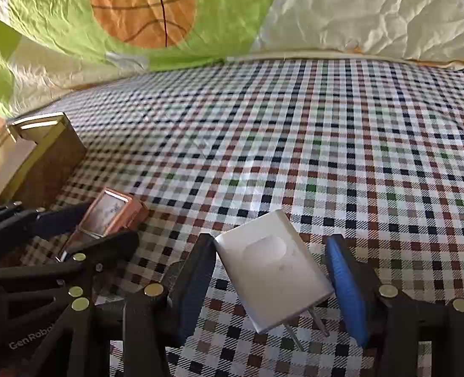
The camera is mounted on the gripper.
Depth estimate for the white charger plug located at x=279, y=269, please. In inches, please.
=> About 4.0 in.
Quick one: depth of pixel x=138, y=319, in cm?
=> About 6.8 cm.
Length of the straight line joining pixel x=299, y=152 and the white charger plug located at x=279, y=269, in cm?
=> About 11.1 cm.
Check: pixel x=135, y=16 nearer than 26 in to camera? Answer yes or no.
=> Yes.
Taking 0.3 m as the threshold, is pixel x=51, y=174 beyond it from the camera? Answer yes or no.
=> No.
